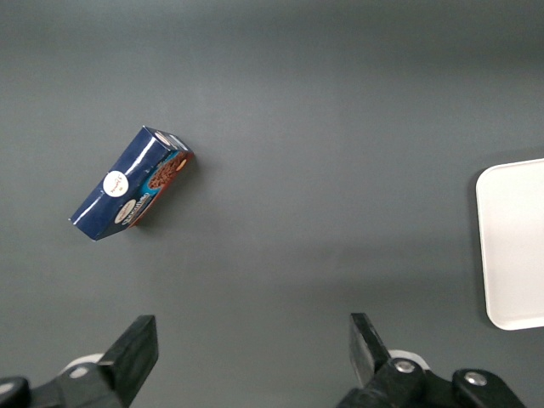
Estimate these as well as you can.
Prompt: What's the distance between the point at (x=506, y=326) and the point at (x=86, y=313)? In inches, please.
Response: 27.4

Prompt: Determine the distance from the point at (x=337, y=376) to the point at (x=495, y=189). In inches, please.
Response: 15.7

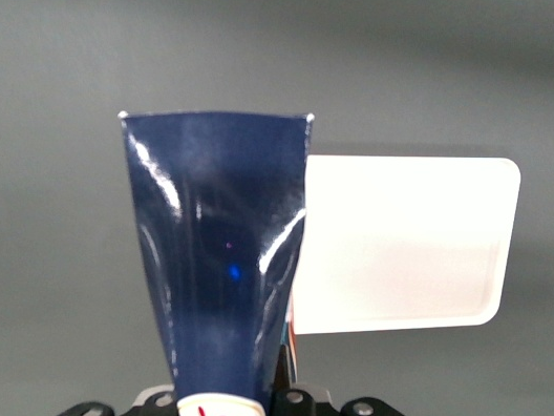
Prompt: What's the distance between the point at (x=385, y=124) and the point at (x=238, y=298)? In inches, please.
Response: 18.5

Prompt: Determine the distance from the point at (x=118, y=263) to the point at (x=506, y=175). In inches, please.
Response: 20.6

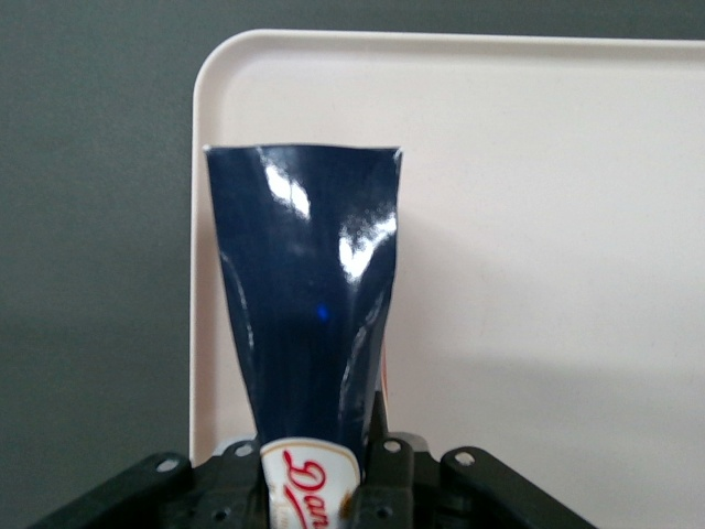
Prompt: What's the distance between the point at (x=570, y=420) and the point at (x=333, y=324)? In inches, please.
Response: 7.2

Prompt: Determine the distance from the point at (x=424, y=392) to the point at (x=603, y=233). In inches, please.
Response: 4.8

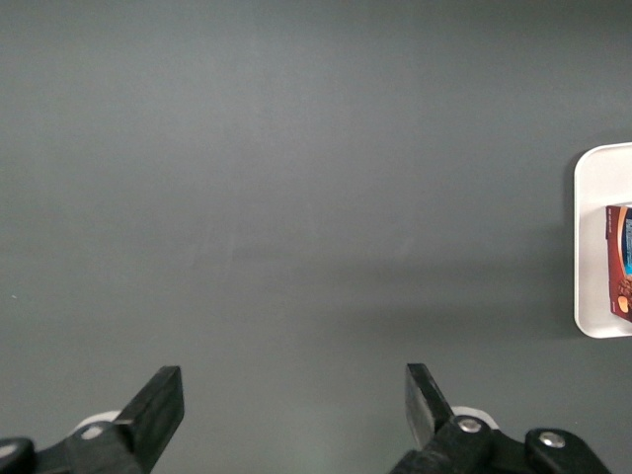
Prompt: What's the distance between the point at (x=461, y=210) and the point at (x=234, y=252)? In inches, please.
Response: 12.0

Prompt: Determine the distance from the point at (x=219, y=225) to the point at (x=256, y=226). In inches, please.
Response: 1.9

